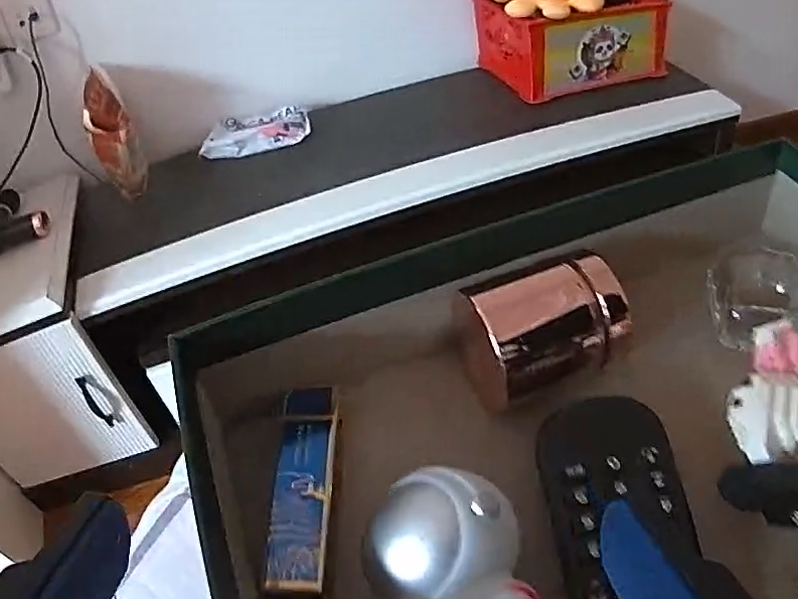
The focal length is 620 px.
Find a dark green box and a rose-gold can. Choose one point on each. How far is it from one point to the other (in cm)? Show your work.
Dark green box: pixel (475, 236), depth ≈ 21.1 cm
Rose-gold can: pixel (540, 325), depth ≈ 19.4 cm
Offset across the image ≈ 3.6 cm
Depth offset = 21.1 − 19.4 = 1.7 cm
Total distance = √(offset across the image² + depth offset²) = √(3.6² + 1.7²) = 4.0 cm
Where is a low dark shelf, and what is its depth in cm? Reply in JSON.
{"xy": [374, 145], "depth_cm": 96.8}
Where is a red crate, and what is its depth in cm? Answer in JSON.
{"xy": [570, 39], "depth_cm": 93.1}
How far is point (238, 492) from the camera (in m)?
0.20
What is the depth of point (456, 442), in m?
0.21
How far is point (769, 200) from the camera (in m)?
0.25
